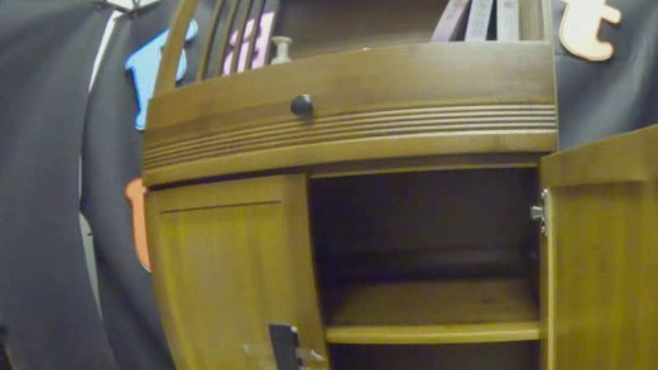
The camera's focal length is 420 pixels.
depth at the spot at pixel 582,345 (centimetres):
26
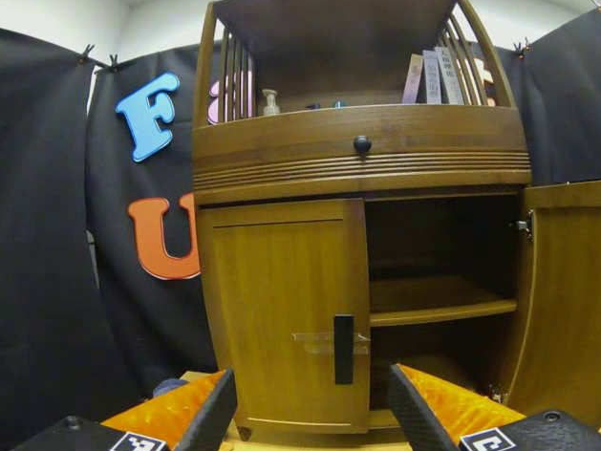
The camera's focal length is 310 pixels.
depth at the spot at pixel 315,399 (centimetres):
45
